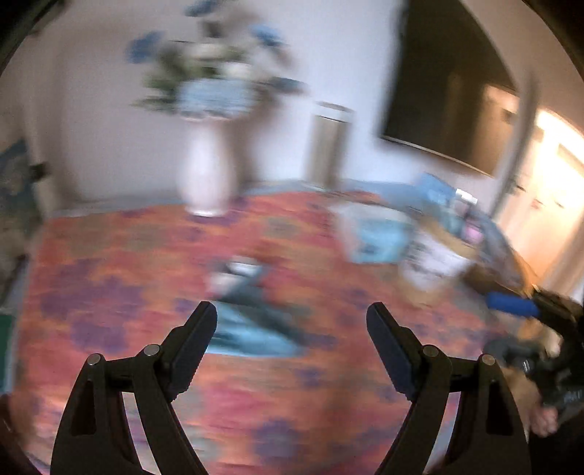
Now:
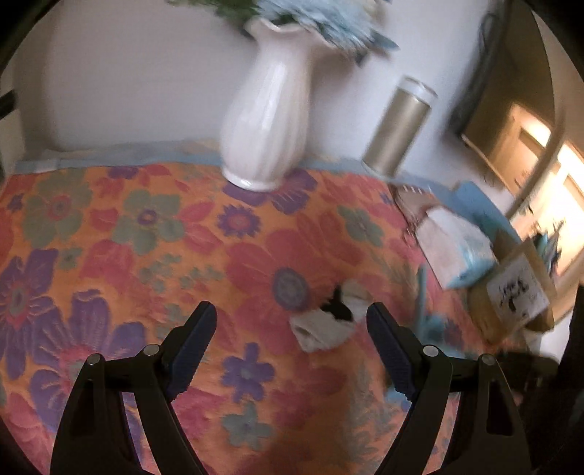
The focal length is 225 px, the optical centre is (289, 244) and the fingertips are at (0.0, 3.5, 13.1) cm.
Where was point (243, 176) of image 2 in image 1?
[197, 208]
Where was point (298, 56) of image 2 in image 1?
[209, 130]
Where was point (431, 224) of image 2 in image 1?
[342, 219]
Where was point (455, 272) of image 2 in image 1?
[356, 250]
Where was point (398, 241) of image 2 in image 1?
[313, 235]
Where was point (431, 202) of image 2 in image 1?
[349, 201]
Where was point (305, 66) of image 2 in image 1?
[218, 132]
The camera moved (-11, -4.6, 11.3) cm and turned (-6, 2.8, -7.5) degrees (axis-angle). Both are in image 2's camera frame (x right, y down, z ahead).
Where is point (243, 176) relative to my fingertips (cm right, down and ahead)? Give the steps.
In image 1: (197, 208)
Lens distortion: too large to triangulate
Depth ≈ 22.1 cm
Right of the camera ≈ -4.8 cm
Down from the camera ≈ -6.9 cm
From the fingertips = (right, down, depth) - fingertips = (-4.8, -6.9, 22.1) - (0.0, 3.5, 13.1) = (-4.8, -10.4, 9.0) cm
Is that point where the fingertips would close? no
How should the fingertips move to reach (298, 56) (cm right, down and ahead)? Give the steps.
In image 1: (209, 130)
Lens distortion: too large to triangulate
Depth ≈ 14.2 cm
Right of the camera ≈ 0.7 cm
Down from the camera ≈ -16.0 cm
From the fingertips = (right, down, depth) - fingertips = (0.7, -16.0, 14.2) - (0.0, 3.5, 13.1) = (0.7, -19.5, 1.1) cm
Is that point where the fingertips would close? no
